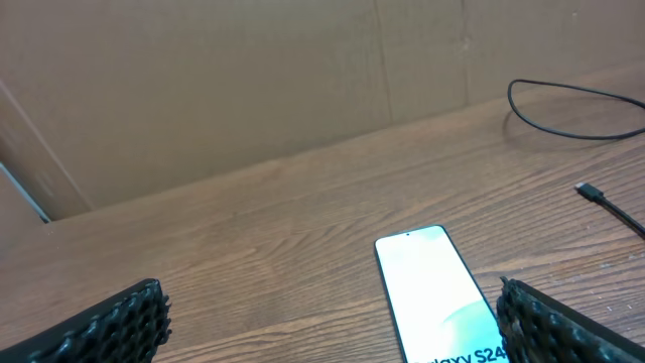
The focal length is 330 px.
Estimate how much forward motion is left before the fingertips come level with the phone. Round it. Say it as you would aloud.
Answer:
twelve centimetres
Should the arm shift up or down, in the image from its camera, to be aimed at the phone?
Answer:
down
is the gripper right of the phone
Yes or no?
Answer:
no
